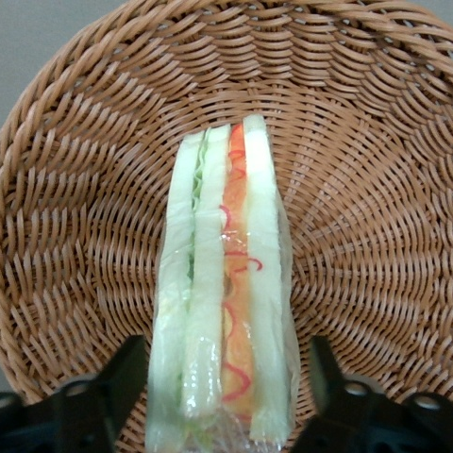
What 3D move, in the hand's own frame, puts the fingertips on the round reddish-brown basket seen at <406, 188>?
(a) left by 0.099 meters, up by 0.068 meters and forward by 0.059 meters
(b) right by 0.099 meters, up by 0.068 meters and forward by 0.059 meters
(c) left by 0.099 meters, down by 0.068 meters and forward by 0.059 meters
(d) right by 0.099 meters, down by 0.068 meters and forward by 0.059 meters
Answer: b
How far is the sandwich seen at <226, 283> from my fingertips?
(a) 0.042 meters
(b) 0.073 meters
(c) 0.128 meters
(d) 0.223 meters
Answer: a
